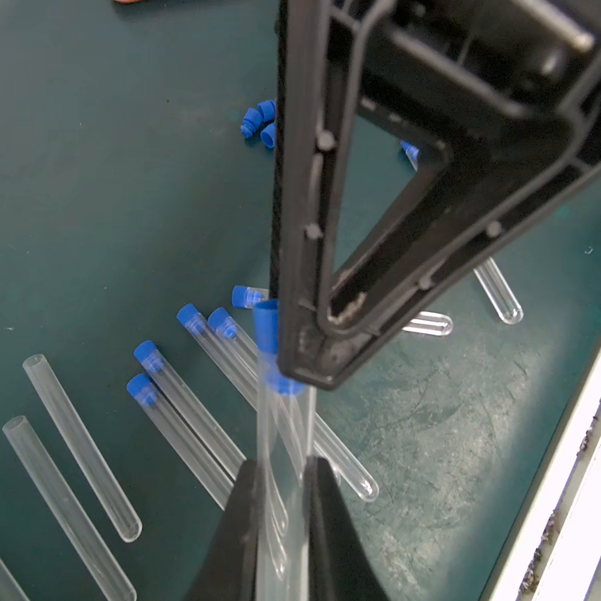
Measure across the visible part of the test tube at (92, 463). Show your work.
Physical span ~ 15.2 cm
Endpoints: (30, 357), (136, 538)
Span in pixels = sqrt((136 - 30)**2 + (538 - 357)**2) = 210 px
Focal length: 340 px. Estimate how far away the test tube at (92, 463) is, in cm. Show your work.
Depth = focal length * physical span / span in pixels = 340 * 15.2 / 210 = 24.6 cm
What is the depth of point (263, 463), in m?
0.085
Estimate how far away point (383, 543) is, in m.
0.206
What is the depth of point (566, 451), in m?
0.208
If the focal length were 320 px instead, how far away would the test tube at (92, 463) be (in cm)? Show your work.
Depth = focal length * physical span / span in pixels = 320 * 15.2 / 210 = 23.2 cm
